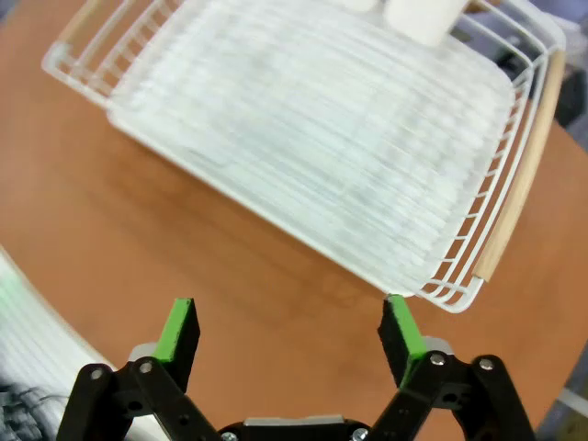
(1) Check whether the point at (140, 148) lies at a greater depth than the point at (60, 360). Format: JSON
Solution: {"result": false}
(2) Between the point at (480, 247) and the point at (76, 152), which is nearer the lens? Format: JSON
Solution: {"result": "point at (480, 247)"}
(3) Estimate how far from the lens the point at (115, 152) is. Use metres. Format: JSON
Solution: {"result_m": 0.384}
(4) From where this photo was taken, how far away is the point at (286, 254)? Use metres. Format: JSON
Solution: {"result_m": 0.354}
(5) What's the range from the camera to the point at (497, 163)? Use metres. Format: JSON
Solution: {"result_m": 0.336}
(6) Measure how far the point at (480, 247) and the point at (76, 152) are from each other. Use metres. Format: JSON
Solution: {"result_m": 0.534}
